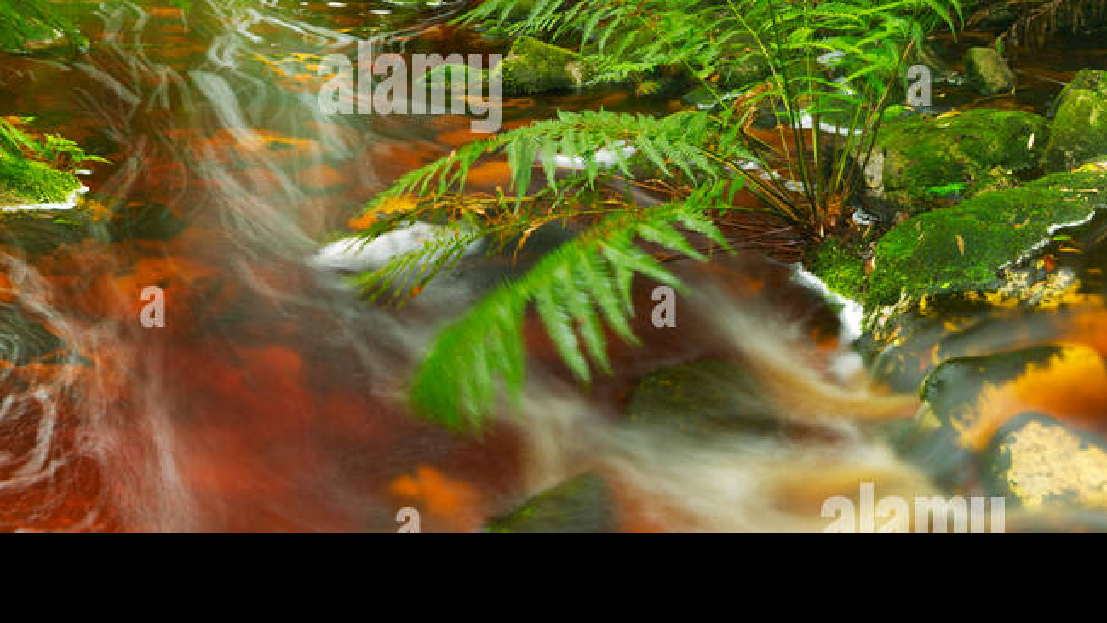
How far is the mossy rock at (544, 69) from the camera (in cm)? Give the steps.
Opposite edges: (502, 65), (584, 65)
Actual span ≈ 34.7 cm
Apparent span = 584 − 502 = 82 px
Focal length ≈ 1050 px
Depth = focal length × actual span ÷ apparent span = 1050 × 34.7 ÷ 82 = 444.3 cm
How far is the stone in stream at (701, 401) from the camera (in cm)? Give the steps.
Opposite edges: (623, 409), (771, 407)
Actual span ≈ 31.3 cm
Apparent span = √((771 − 623)² + (409 − 407)²) = 148 px
Depth = focal length × actual span ÷ apparent span = 1050 × 31.3 ÷ 148 = 222.1 cm
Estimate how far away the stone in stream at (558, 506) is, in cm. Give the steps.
Opposite edges: (483, 526), (618, 523)
Actual span ≈ 24.0 cm
Apparent span = √((618 − 483)² + (526 − 523)²) = 135 px
Depth = focal length × actual span ÷ apparent span = 1050 × 24.0 ÷ 135 = 186.7 cm
